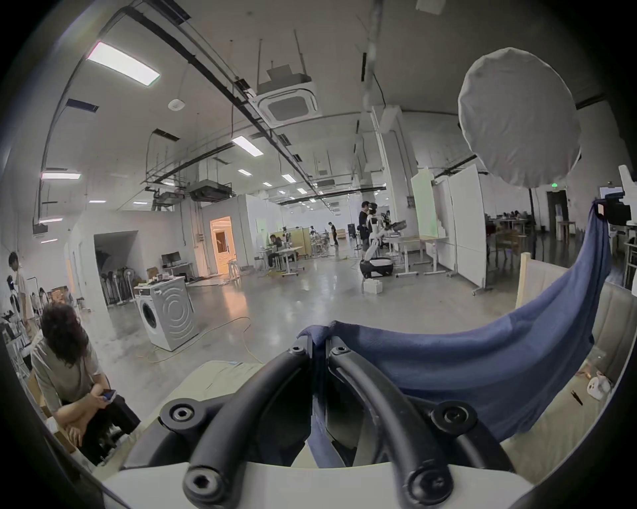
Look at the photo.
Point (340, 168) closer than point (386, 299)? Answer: No.
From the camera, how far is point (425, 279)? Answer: 314 centimetres.
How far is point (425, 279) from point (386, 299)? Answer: 112 centimetres.
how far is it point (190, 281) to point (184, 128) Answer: 543 centimetres.
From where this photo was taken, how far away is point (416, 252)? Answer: 519 centimetres.
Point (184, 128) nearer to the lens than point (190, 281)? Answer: Yes.
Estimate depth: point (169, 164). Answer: 535 centimetres.
